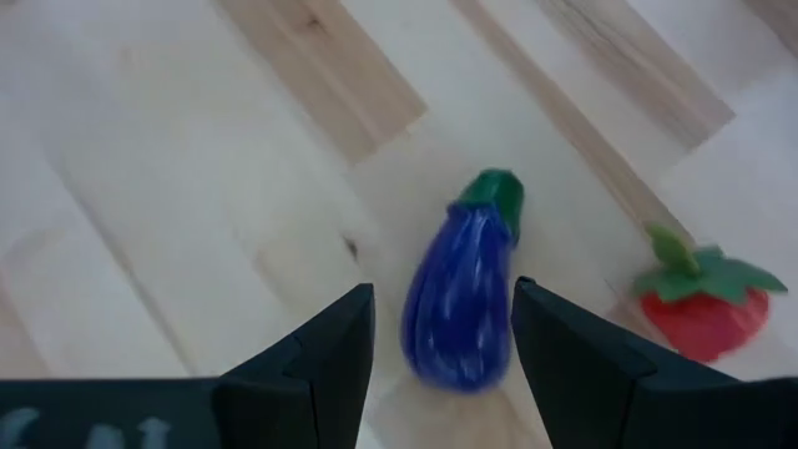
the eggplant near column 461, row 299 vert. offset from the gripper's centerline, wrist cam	down by 0.3cm
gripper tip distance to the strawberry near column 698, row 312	7.9cm
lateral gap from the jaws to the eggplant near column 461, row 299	right by 0.7cm
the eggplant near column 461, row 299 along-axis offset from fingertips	0.6cm
